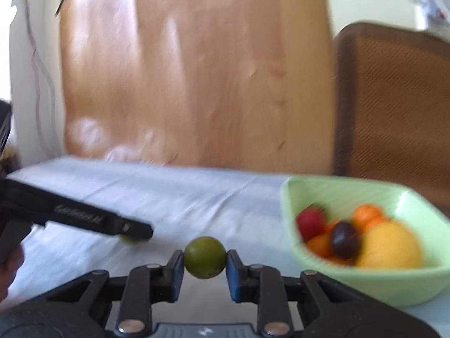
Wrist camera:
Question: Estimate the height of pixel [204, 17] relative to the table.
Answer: Around 12.5 inches

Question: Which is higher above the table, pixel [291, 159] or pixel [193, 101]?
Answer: Pixel [193, 101]

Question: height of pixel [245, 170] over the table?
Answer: Around 0.0 inches

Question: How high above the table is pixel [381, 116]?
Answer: Around 5.4 inches

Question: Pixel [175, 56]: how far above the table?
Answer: Around 9.4 inches

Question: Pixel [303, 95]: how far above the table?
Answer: Around 6.0 inches

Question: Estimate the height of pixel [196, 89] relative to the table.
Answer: Around 6.3 inches

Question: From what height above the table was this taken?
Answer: Around 5.7 inches

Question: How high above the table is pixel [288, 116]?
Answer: Around 4.4 inches

